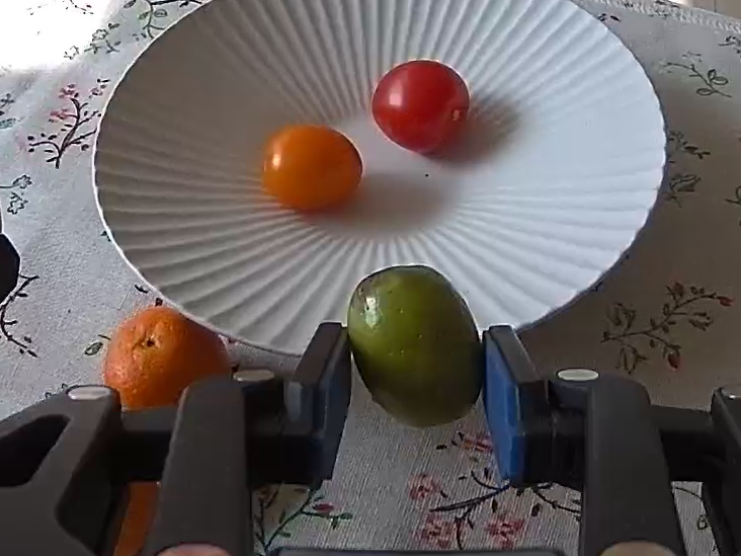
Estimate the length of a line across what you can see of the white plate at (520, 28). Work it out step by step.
Actual span ≈ 20.8 cm
Opposite edges: (94, 179), (663, 118)
Span in pixels = √((663 − 94)² + (179 − 118)²) = 572 px
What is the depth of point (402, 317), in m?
0.135
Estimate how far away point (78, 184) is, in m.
0.305
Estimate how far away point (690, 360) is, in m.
0.246
